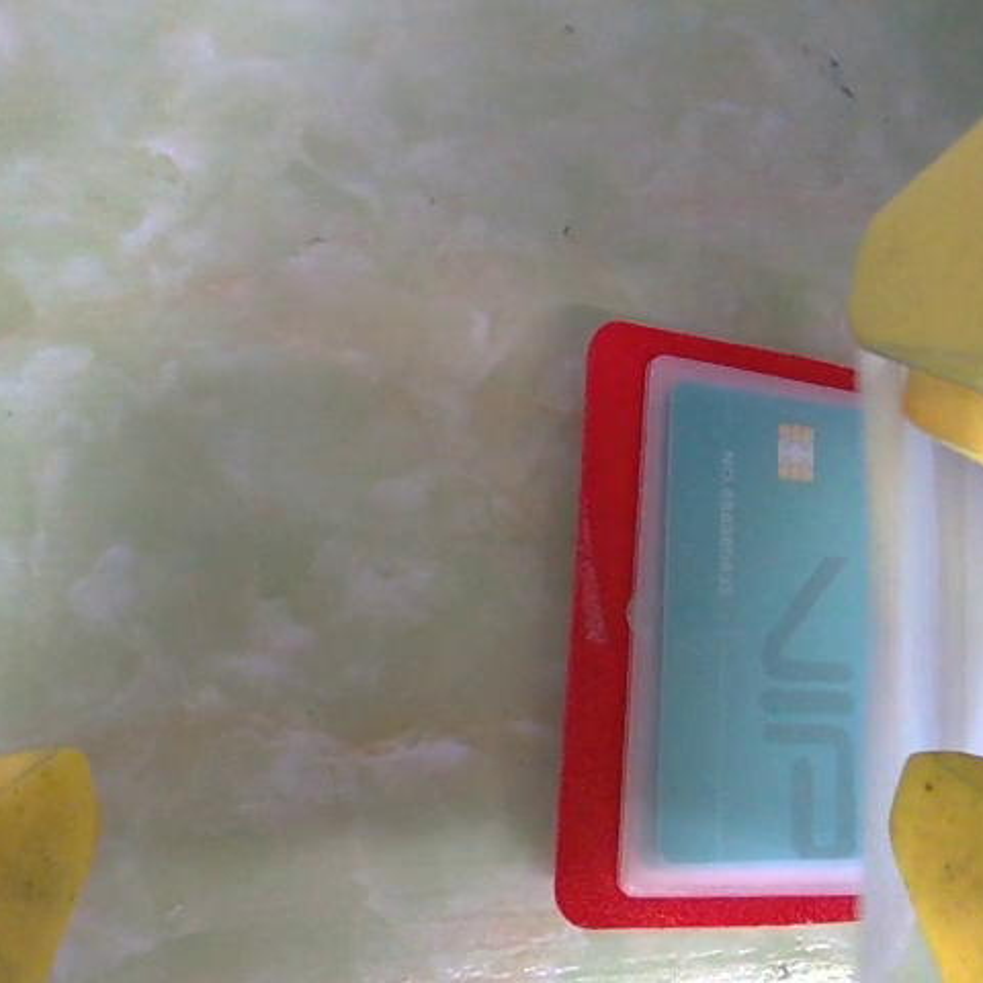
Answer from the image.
<question>distance from fingertips to the card holder at pixel x=592, y=615?
a: 10 cm b: 6 cm</question>
<answer>b</answer>
